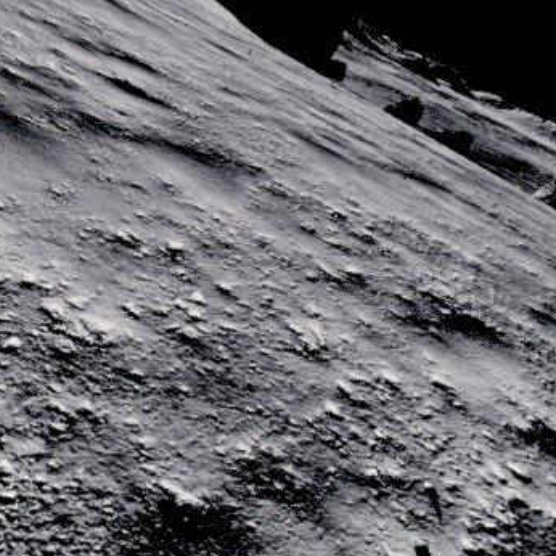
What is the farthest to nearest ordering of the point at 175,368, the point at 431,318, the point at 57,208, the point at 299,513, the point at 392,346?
the point at 431,318, the point at 392,346, the point at 57,208, the point at 175,368, the point at 299,513

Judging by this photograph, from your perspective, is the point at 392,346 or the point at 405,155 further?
the point at 405,155

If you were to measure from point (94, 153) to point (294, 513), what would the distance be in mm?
2386

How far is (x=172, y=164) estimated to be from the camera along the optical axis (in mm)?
3488

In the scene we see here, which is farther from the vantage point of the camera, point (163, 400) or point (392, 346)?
point (392, 346)

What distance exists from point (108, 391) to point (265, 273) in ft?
4.57

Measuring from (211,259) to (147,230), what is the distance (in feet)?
1.18

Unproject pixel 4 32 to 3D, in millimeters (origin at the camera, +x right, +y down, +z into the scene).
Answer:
(-2276, -2021, 4122)

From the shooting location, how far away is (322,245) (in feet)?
11.7

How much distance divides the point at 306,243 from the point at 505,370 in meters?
1.42

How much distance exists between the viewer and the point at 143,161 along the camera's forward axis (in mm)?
3292

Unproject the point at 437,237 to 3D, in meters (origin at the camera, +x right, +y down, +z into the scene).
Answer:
(1.45, -0.36, 5.19)

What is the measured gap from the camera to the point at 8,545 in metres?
1.03

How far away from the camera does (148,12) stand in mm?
8634

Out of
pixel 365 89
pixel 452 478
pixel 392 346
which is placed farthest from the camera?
pixel 365 89

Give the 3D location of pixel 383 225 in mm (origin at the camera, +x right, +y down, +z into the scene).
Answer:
(855, -428, 4646)

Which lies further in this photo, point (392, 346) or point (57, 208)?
point (392, 346)

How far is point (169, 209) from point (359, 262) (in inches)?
54.9

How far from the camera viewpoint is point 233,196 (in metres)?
3.53

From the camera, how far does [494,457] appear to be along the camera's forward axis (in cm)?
241

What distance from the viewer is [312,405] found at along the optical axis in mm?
2050

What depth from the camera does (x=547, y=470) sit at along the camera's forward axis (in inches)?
100

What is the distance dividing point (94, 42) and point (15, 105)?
2591 millimetres
